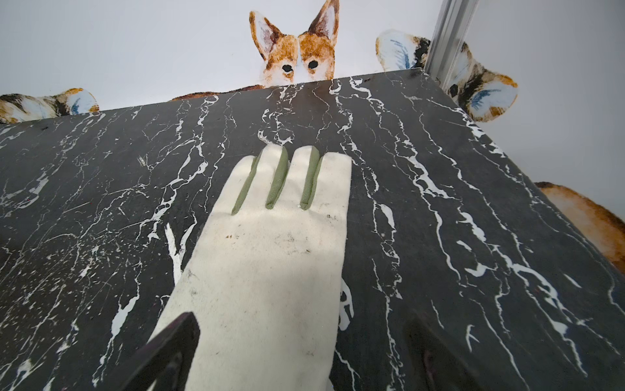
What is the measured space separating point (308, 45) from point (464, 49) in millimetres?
249

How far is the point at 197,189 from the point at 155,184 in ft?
0.19

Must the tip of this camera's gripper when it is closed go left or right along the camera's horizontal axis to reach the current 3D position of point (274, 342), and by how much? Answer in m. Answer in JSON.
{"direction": "left", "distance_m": 0.020}

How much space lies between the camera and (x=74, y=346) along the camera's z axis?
0.529 ft

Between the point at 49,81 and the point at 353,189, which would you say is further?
the point at 49,81

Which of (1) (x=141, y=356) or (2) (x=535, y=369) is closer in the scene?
(1) (x=141, y=356)

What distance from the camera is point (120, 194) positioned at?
25.7 centimetres

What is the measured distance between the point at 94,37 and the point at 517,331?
601 mm

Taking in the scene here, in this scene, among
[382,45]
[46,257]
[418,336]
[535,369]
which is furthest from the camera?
[382,45]

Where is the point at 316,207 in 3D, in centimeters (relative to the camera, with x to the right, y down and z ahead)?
(1.2, 0.8, 20.5)

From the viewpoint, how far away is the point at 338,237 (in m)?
0.19

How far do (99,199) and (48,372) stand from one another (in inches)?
6.40

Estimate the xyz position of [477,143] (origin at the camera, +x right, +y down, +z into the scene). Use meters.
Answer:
(0.200, -0.059, 0.250)

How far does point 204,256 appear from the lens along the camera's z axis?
18.8 cm

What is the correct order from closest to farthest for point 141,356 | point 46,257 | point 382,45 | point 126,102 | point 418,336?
point 141,356 < point 418,336 < point 46,257 < point 382,45 < point 126,102

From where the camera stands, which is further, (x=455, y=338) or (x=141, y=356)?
(x=455, y=338)

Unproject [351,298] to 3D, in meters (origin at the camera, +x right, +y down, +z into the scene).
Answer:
(0.036, 0.069, 0.162)

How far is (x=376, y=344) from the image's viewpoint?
0.14 metres

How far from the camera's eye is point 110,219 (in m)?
0.23

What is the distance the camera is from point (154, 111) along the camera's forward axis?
0.37m

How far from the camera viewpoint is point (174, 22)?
1.110 feet

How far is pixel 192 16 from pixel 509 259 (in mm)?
478

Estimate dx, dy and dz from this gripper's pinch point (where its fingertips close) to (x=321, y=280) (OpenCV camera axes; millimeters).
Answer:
(13, 7, 69)

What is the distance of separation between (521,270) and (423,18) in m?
0.37

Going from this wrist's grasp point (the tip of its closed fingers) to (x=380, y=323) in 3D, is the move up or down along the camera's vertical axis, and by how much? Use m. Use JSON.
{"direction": "down", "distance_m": 0.030}

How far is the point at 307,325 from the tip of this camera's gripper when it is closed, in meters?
0.06

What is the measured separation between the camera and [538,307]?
0.15 meters
